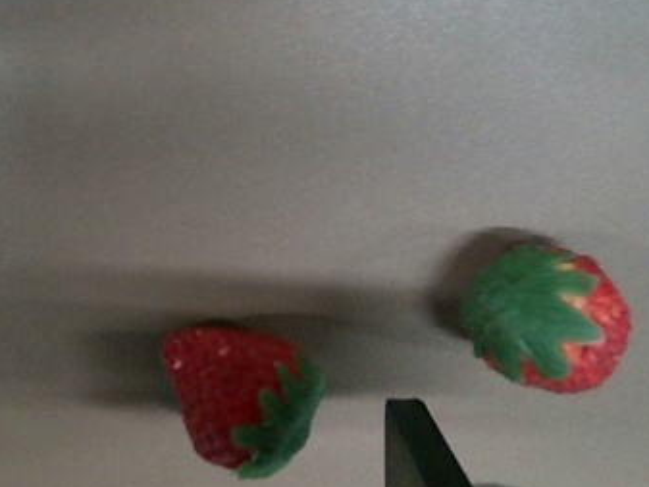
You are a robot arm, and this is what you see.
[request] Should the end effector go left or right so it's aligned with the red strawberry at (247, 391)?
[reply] My answer: right.
